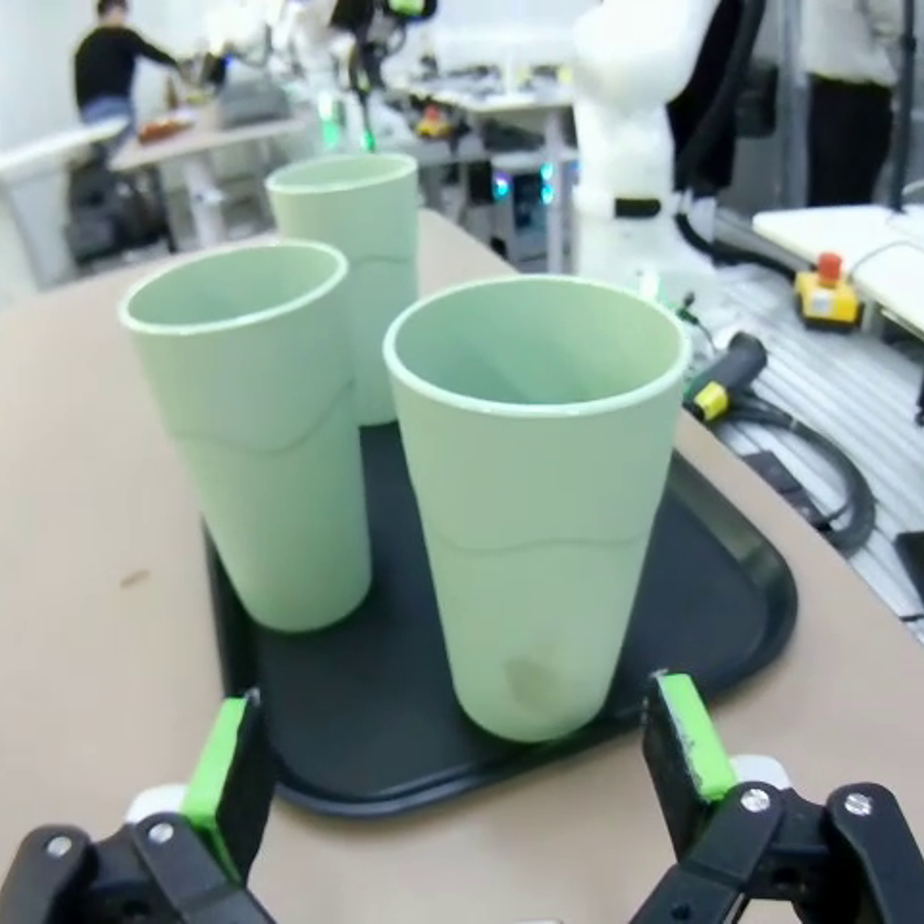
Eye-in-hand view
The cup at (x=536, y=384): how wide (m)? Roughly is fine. Looks like 0.07 meters.
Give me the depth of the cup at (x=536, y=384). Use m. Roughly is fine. The depth is 0.24 meters.
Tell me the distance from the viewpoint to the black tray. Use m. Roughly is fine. Approximately 0.27 meters.
